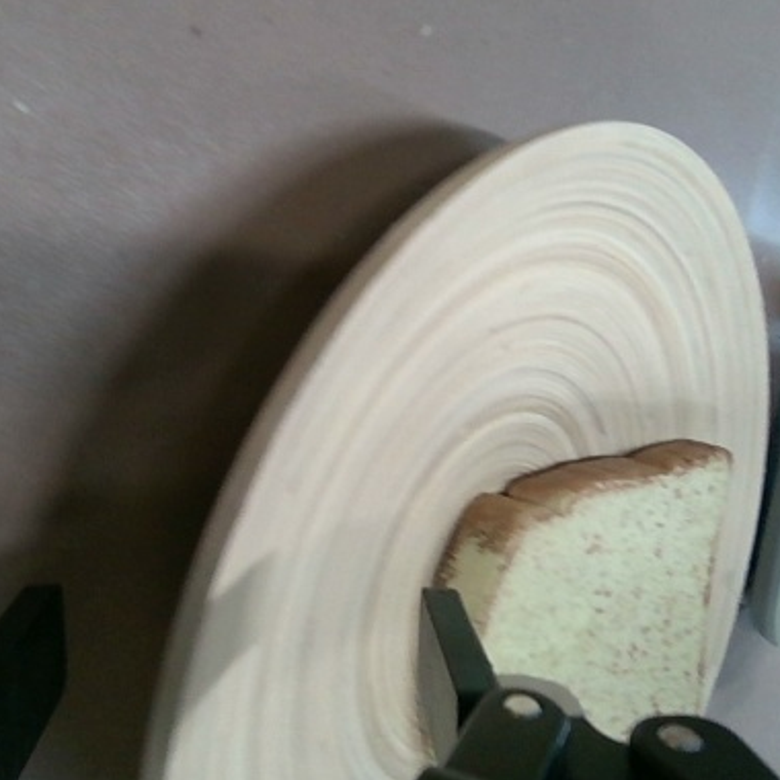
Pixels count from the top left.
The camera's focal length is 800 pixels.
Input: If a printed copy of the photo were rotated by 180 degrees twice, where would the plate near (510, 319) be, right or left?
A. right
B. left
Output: A
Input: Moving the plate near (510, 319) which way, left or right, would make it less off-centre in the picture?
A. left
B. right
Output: A
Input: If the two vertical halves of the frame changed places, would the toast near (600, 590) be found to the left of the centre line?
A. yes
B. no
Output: A
